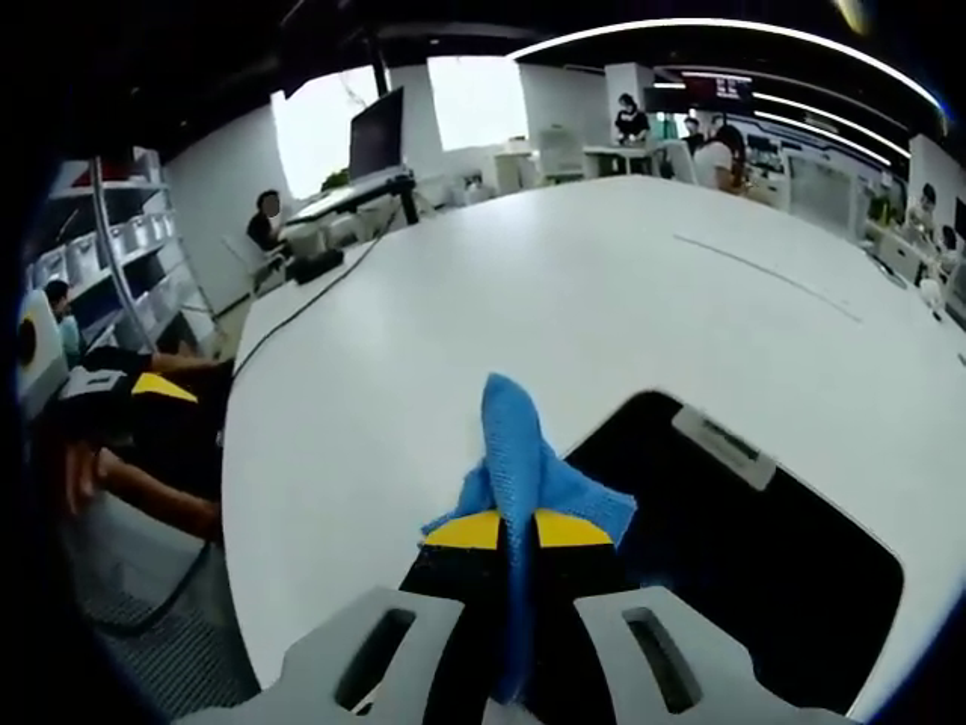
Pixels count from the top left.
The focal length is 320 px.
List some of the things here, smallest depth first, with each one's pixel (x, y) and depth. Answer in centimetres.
black computer monitor: [376, 132]; 62.7 cm
white office chair: [672, 157]; 148.0 cm
white office chair: [258, 265]; 181.3 cm
white office chair: [560, 154]; 296.5 cm

